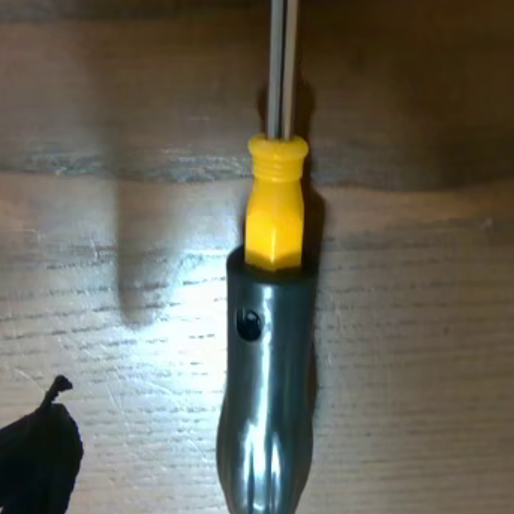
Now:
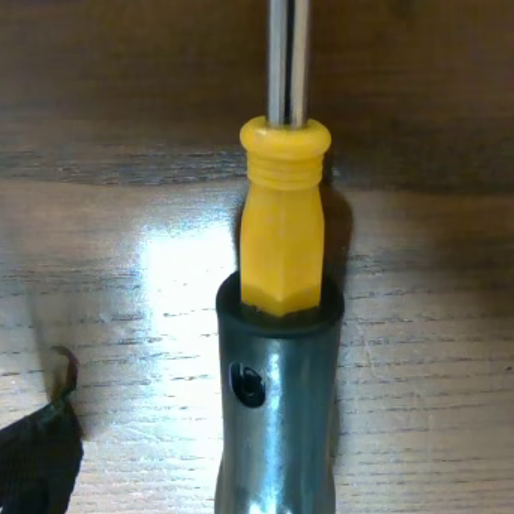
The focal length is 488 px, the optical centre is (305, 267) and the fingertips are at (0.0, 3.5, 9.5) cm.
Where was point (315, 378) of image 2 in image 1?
[297, 319]
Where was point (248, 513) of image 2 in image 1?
[246, 434]
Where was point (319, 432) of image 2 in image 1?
[300, 366]
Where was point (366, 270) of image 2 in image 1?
[335, 249]
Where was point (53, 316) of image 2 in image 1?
[98, 284]
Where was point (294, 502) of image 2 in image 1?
[280, 427]
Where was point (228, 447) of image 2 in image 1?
[230, 383]
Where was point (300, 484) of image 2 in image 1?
[285, 411]
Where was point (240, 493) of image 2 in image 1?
[239, 421]
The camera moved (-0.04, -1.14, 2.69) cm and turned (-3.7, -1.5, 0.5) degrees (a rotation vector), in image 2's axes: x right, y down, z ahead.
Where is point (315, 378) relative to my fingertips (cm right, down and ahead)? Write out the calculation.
In image 1: (297, 319)
Lens distortion: small
Corrected for the turn = (297, 319) rotated by (3.7, 1.5, -0.5) degrees = (310, 287)
Shift in y = 287 − 378 = -91 px
Pixels from centre = 287 − 267 = 20 px
Depth = (focal length × move down − pixels from centre × move ahead) / shift = (488 × (-1.14) − 20 × 2.69) / (-91) = (-556.32 − 53.8) / (-91) = -610.12 / (-91) = 6.7 cm
Right of the camera = (x − centre x) × depth / focal length = (315 − 305) × 6.7 / 488 = 0.1 cm
Down from the camera = (y − centre y) × depth / focal length = (378 − 267) × 6.7 / 488 = 1.5 cm
From the fingertips = (right, down, depth) − fingertips = (0.1, 1.5, 6.7) − (0.0, 3.5, 9.5) = (0.1, -2.0, -2.8) cm
If I closed now, would that point be between the fingertips? no
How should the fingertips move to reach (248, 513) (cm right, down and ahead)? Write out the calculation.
In image 1: (246, 434)
Lens distortion: small
Corrected for the turn = (246, 434) rotated by (3.7, 1.5, -0.5) degrees = (261, 400)
Shift in y = 400 − 513 = -113 px
Pixels from centre = 400 − 267 = 133 px
Depth = (focal length × move down − pixels from centre × move ahead) / shift = (488 × (-1.14) − 133 × 2.69) / (-113) = (-556.32 − 357.77) / (-113) = -914.09 / (-113) = 8.1 cm
Right of the camera = (x − centre x) × depth / focal length = (248 − 305) × 8.1 / 488 = -0.9 cm
Down from the camera = (y − centre y) × depth / focal length = (513 − 267) × 8.1 / 488 = 4.1 cm
From the fingertips = (right, down, depth) − fingertips = (-0.9, 4.1, 8.1) − (0.0, 3.5, 9.5) = (-0.9, 0.6, -1.4) cm
If I closed now, would that point be between the fingertips? yes
